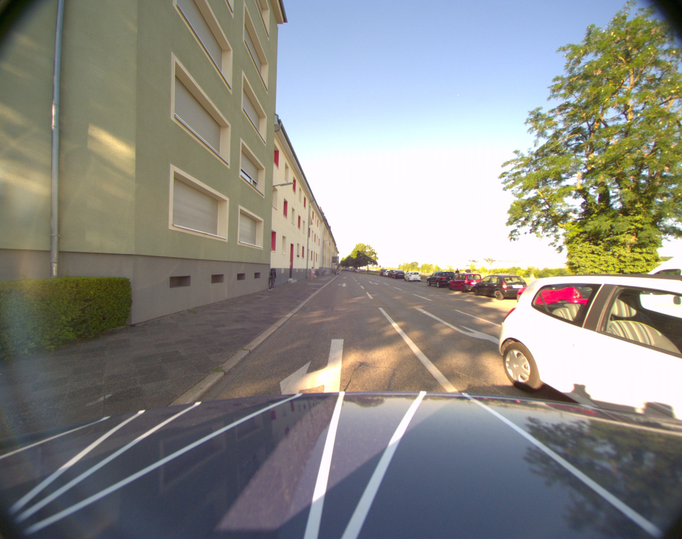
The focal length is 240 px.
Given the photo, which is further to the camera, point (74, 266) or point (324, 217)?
point (324, 217)

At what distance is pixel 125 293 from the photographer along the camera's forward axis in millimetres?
5034

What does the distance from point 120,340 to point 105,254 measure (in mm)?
1812

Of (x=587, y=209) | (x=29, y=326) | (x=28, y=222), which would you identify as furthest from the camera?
(x=587, y=209)

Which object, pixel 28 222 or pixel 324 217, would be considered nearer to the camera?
pixel 28 222

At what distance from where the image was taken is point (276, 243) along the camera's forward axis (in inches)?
669

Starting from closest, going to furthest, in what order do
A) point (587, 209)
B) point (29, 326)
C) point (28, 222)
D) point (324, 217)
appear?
point (29, 326)
point (28, 222)
point (587, 209)
point (324, 217)

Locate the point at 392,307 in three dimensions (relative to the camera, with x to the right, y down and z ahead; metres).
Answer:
(2.11, 1.49, 10.06)

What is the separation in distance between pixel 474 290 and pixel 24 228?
20.0 meters

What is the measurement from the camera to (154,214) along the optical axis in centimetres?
589

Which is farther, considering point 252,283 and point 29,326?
point 252,283

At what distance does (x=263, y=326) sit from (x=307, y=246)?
24.3 m

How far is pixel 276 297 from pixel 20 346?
370 inches

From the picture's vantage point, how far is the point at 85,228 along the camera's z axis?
4.85 m

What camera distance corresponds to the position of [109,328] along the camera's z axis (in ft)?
15.3

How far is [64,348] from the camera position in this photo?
3930 mm

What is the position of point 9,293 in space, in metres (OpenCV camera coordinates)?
(-4.96, 0.32, 3.57)

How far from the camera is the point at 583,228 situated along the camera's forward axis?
584 inches

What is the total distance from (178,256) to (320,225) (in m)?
38.0

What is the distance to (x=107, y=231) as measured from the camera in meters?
5.03

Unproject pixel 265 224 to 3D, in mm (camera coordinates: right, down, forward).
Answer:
(-4421, -2774, 13853)

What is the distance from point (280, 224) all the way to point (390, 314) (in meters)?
12.2

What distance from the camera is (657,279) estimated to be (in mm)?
6739
